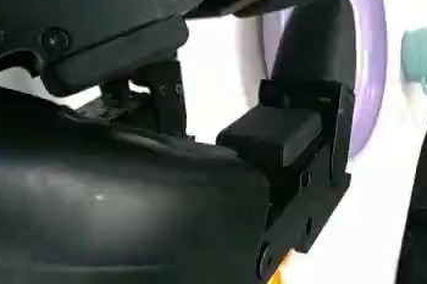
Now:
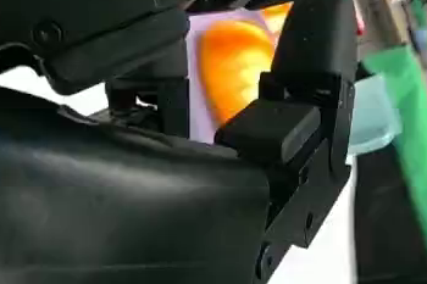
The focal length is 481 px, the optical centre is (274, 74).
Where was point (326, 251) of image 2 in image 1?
[387, 183]
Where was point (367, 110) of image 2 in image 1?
out of view
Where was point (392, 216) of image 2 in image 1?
out of view
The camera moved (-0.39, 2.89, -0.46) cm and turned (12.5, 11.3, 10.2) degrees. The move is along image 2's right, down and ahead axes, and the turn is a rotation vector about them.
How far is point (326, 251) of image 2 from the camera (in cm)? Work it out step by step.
Same point in image 1: (387, 183)
Lens distortion: small
Corrected for the turn = (387, 183) rotated by (-12.5, -11.3, -10.2) degrees = (322, 280)
Parallax in y = 280 − 251 = 29 px
Pixels from centre = 280 − 74 = 206 px
Depth = (focal length × move down − pixels from centre × move ahead) / parallax = (481 × 2.89 − 206 × (-0.46)) / 29 = (1390.09 − (-94.76)) / 29 = 1484.85 / 29 = 51.2 cm
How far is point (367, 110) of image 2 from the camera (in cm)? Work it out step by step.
Same point in image 1: out of view, so can't triangulate
Estimated depth ≈ 57.8 cm
